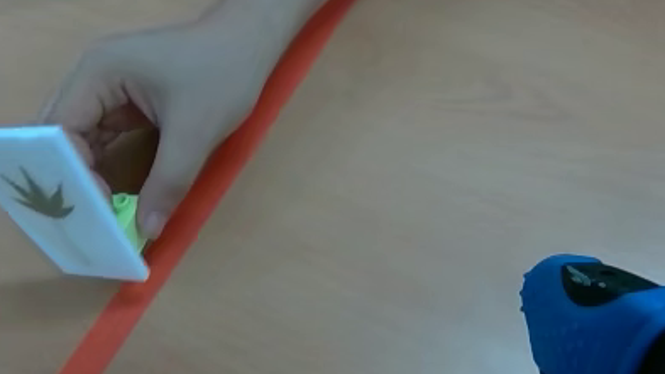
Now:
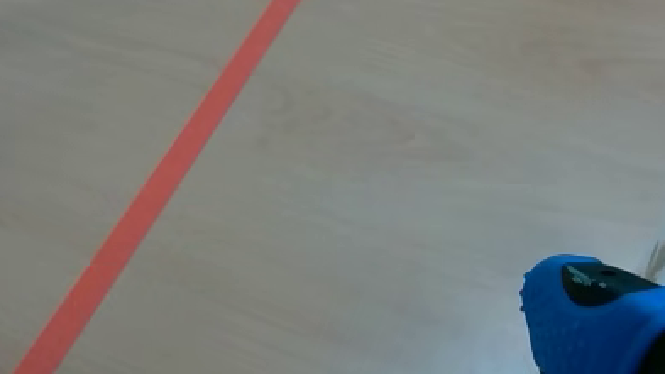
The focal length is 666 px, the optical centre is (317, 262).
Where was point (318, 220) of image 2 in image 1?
[410, 182]
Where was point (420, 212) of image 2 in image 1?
[519, 178]
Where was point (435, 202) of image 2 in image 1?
[536, 168]
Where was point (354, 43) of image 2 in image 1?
out of view
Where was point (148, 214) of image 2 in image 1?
[231, 168]
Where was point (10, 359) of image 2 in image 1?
[91, 311]
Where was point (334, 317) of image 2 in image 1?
[426, 284]
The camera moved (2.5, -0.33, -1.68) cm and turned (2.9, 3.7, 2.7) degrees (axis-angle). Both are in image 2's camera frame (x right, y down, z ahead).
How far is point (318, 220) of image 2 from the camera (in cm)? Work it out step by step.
Match in image 1: (410, 182)
Lens distortion: small
Corrected for the turn = (410, 182) rotated by (-2.9, -3.7, -2.7) degrees = (363, 213)
Shift in x = 363 - 318 = 45 px
Pixels from centre = 363 - 317 = 46 px
Depth = (focal length · move right - pixels from centre · move ahead) / shift = (666 · 2.5 - 46 · (-1.68)) / 45 = (1665 - (-77.28)) / 45 = 1742.28 / 45 = 38.7 cm
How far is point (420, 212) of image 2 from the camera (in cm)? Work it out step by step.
Match in image 1: (519, 178)
Lens distortion: small
Corrected for the turn = (519, 178) rotated by (-2.9, -3.7, -2.7) degrees = (469, 205)
Shift in x = 469 - 420 = 49 px
Pixels from centre = 469 - 317 = 152 px
Depth = (focal length · move right - pixels from centre · move ahead) / shift = (666 · 2.5 - 152 · (-1.68)) / 49 = (1665 - (-255.36)) / 49 = 1920.36 / 49 = 39.2 cm
